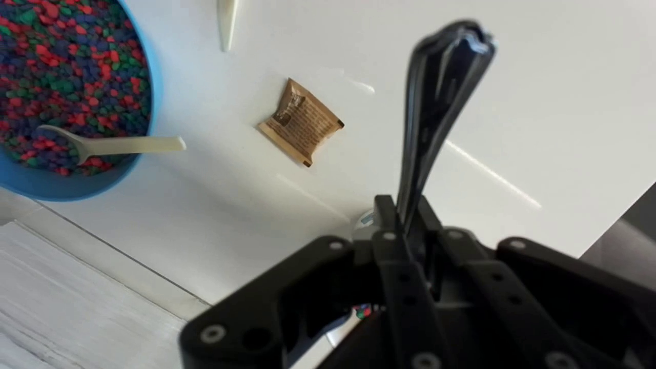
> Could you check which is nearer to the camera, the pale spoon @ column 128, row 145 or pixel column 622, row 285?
pixel column 622, row 285
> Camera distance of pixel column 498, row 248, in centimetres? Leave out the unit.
12.2
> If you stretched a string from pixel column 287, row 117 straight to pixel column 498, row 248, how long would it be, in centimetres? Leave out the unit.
22.1
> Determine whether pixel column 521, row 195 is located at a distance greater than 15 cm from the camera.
Yes
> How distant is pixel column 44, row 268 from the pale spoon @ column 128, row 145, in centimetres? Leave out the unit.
17.8
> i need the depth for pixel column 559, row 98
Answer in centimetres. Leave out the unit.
28.7
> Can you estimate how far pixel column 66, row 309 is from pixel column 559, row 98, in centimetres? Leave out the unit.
43.3
